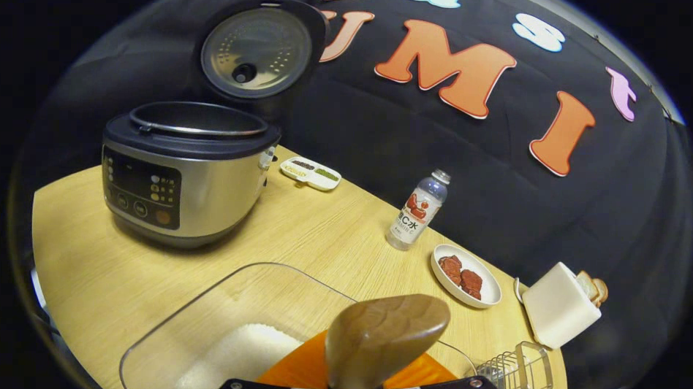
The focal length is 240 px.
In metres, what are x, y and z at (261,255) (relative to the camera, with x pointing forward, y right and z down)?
(0.302, -0.120, 0.094)

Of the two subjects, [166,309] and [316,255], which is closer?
[166,309]

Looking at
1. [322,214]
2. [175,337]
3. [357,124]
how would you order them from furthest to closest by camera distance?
[357,124] → [322,214] → [175,337]

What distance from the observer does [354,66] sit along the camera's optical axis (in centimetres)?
67.0

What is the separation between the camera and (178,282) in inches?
7.70

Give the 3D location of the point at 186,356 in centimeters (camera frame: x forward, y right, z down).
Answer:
(11.7, -14.4, 15.0)

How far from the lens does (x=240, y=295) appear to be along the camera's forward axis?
0.22 m

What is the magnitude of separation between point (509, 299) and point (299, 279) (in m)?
0.53

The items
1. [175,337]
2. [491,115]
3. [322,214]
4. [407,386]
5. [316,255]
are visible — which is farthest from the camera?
[491,115]

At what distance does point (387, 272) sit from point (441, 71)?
64.3 centimetres

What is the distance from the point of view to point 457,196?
652 mm

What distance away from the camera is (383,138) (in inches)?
27.82

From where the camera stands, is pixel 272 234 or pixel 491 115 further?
pixel 491 115

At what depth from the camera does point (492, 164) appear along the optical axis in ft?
1.93

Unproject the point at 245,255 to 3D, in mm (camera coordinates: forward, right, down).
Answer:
(289, -140, 90)

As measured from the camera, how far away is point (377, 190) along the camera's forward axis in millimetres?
757

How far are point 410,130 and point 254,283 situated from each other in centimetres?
62.0

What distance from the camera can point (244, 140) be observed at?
0.23 metres

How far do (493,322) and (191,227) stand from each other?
523mm

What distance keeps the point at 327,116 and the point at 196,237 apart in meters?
0.66

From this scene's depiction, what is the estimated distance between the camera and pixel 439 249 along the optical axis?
1.621 ft

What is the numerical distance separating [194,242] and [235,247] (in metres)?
0.08

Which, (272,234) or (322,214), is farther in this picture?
(322,214)
